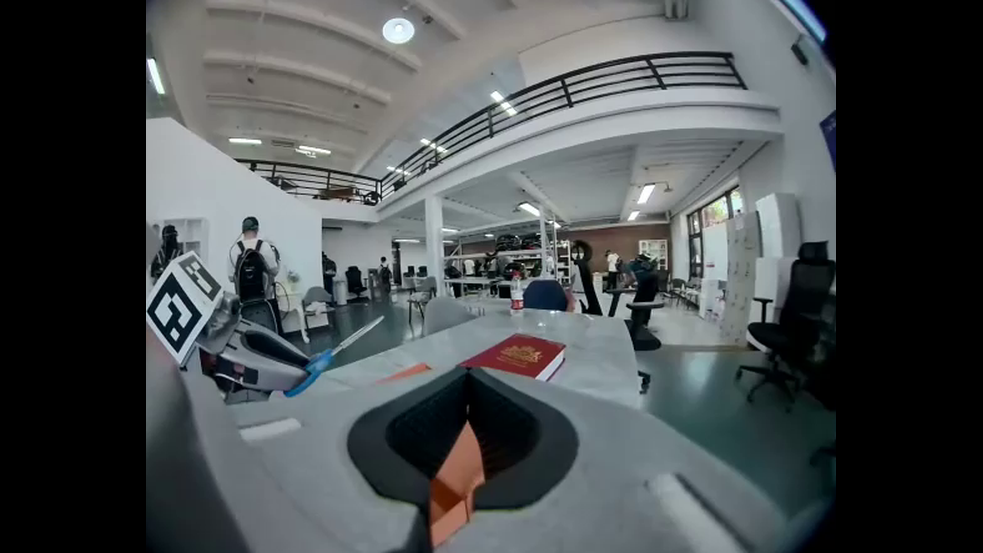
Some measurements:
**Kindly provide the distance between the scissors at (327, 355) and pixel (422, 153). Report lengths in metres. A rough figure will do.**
5.2 m.

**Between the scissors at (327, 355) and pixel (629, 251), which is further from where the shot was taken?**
Pixel (629, 251).

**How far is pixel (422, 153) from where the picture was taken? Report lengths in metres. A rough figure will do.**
4.0 m.

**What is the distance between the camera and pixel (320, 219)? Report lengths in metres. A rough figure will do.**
2.5 m.

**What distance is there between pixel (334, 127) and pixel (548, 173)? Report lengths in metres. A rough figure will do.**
6.8 m.

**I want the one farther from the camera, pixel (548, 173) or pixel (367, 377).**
Pixel (548, 173).

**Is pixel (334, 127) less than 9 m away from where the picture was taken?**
Yes.

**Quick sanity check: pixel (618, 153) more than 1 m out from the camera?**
Yes.

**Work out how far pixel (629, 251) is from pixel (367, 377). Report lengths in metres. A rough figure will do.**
6.3 m.

